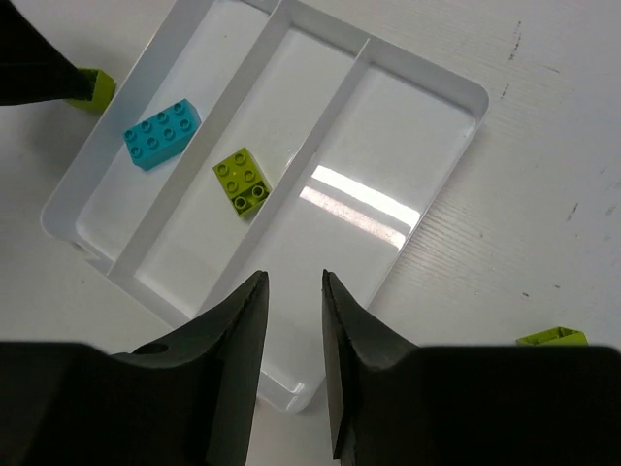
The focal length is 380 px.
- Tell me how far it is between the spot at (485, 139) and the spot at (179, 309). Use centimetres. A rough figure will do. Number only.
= 28
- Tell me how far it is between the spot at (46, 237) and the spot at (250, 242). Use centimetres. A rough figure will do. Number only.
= 20
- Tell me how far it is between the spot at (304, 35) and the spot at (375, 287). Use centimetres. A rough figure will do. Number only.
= 22
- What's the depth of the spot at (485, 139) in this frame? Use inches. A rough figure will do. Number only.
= 11
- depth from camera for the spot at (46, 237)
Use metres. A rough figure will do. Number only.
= 0.35
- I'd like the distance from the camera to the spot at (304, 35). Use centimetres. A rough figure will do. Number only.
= 32
